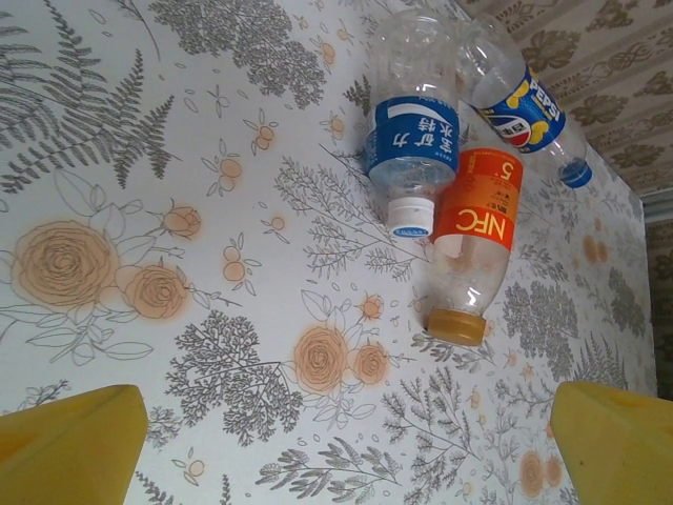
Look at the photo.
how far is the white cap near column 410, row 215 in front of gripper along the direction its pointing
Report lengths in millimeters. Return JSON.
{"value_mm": 186}

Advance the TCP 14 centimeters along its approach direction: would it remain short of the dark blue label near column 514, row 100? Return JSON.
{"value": true}

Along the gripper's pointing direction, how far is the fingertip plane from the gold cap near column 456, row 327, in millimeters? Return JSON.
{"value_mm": 167}

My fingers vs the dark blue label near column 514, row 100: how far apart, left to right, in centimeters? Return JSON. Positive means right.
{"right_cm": 15.8}

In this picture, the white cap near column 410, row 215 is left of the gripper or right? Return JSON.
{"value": "right"}

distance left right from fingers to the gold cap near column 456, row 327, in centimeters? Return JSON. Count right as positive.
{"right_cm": 8.0}

